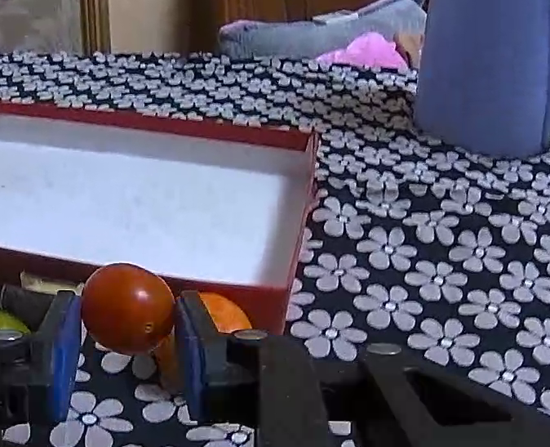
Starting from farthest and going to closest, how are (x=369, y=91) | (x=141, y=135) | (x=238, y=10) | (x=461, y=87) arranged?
1. (x=238, y=10)
2. (x=369, y=91)
3. (x=461, y=87)
4. (x=141, y=135)

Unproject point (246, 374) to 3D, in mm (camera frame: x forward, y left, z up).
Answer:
(98, 4, -25)

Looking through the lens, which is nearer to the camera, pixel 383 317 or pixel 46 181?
pixel 383 317

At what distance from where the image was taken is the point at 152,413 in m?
0.242

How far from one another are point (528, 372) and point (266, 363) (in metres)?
0.230

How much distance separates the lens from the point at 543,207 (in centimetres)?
41.2

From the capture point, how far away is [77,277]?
0.277m

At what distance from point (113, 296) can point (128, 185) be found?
30.6 centimetres

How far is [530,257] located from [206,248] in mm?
206

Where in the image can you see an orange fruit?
[223,311]

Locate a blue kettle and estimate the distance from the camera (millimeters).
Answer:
[500, 25], 487 millimeters

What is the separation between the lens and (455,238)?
0.380 metres

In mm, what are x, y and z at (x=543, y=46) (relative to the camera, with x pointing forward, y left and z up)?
(487, -244, 145)

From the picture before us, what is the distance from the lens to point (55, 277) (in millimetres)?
278

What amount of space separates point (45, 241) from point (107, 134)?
0.130m

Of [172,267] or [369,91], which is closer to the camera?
[172,267]

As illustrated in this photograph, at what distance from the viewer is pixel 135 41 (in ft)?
4.292

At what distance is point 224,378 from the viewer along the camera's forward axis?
97 millimetres

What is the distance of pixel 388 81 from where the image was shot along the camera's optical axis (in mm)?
705
